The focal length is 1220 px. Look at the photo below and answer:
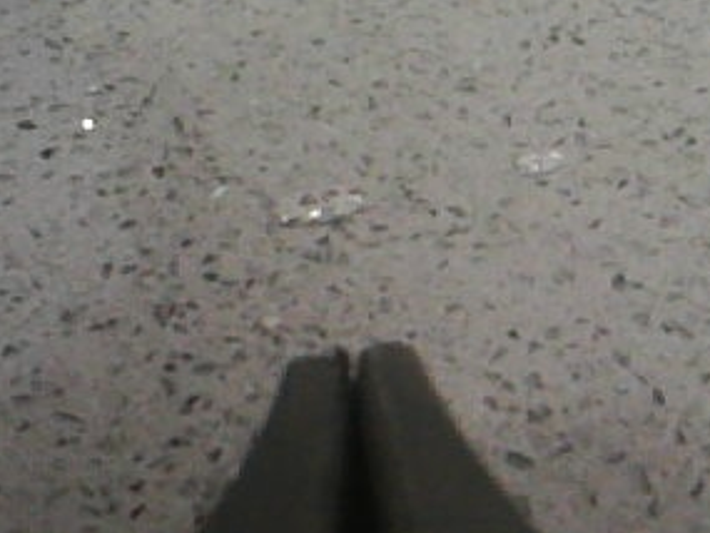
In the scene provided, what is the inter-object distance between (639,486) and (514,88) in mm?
82

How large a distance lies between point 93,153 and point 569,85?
0.274ft

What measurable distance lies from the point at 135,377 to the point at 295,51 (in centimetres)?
7.9

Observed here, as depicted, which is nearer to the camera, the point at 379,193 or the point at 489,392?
the point at 489,392

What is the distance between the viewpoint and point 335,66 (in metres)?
0.22

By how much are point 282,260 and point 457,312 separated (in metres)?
0.03

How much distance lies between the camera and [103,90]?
0.21 metres

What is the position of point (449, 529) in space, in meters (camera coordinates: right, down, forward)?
(0.006, 0.017, 0.085)

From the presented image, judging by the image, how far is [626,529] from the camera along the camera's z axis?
152 mm

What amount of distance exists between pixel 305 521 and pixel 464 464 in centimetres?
1.4

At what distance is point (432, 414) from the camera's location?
101 mm

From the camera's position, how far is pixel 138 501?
0.500 ft

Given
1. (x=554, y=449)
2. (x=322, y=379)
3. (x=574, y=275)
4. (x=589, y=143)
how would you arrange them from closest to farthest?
1. (x=322, y=379)
2. (x=554, y=449)
3. (x=574, y=275)
4. (x=589, y=143)

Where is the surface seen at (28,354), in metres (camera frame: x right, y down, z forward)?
(-0.044, 0.012, 0.168)

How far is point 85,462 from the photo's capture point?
156 millimetres

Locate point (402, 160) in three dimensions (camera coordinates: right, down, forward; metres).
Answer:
(0.008, -0.017, 0.199)

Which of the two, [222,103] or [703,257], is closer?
[703,257]

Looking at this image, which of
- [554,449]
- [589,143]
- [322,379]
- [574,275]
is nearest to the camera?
[322,379]

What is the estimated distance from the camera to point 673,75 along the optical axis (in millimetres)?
218

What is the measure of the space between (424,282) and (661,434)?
3.9 centimetres

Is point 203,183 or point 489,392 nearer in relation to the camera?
point 489,392

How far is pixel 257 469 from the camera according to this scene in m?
0.09

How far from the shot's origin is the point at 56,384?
16.5 centimetres
